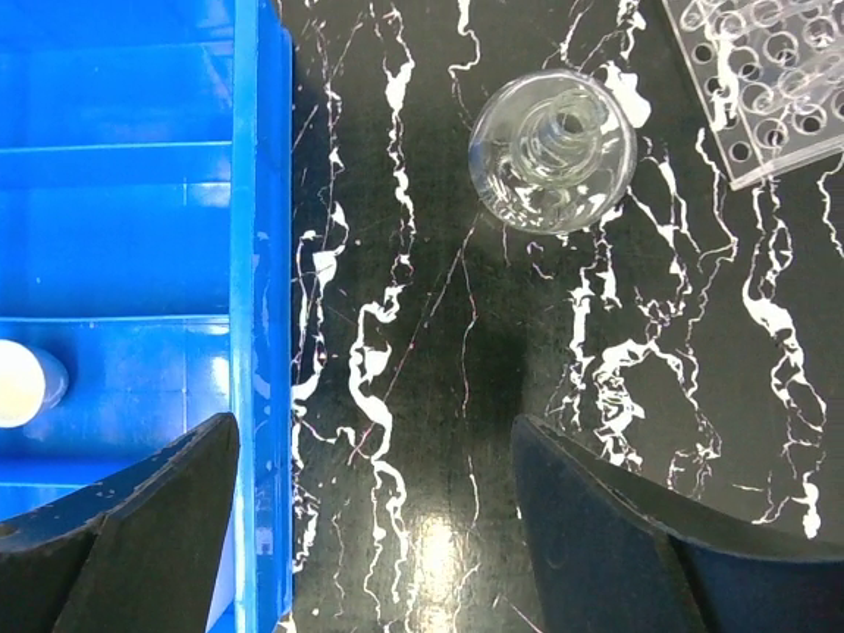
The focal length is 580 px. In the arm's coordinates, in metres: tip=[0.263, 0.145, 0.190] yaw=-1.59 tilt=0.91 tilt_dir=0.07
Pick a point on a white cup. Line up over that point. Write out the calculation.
White cup: pixel (13, 381)
Going straight down, the gripper lands at: (414, 399)
Error right in the picture: about -0.208 m
Error up in the picture: about 0.012 m
Picture right, in the arm's axes = (cos(yaw), sin(yaw)) = (cos(-1.59), sin(-1.59)) = (-0.019, -1.000)
Picture up, in the arm's axes = (-sin(yaw), cos(yaw)) = (1.000, -0.019)
Move = error right * picture right + error up * picture up = -0.208 * (-0.019, -1.000) + 0.012 * (1.000, -0.019) = (0.016, 0.208) m
Goal = tip + move = (0.263, 0.145) + (0.016, 0.208) = (0.279, 0.353) m
Distance to move = sqrt(0.016^2 + 0.208^2) = 0.209 m
Lined up before moving (within 0.02 m)? 0.209 >= 0.02, so no
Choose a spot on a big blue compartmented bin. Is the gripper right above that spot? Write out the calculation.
Big blue compartmented bin: pixel (96, 172)
Going straight down, the gripper lands at: (414, 399)
Error right in the picture: about -0.170 m
Error up in the picture: about 0.127 m
Picture right, in the arm's axes = (cos(yaw), sin(yaw)) = (cos(-1.59), sin(-1.59)) = (-0.019, -1.000)
Picture up, in the arm's axes = (-sin(yaw), cos(yaw)) = (1.000, -0.019)
Move = error right * picture right + error up * picture up = -0.170 * (-0.019, -1.000) + 0.127 * (1.000, -0.019) = (0.130, 0.168) m
Goal = tip + move = (0.263, 0.145) + (0.130, 0.168) = (0.393, 0.313) m
Distance to move = sqrt(0.130^2 + 0.168^2) = 0.212 m
Lined up (within 0.02 m)? 0.212 >= 0.02, so no
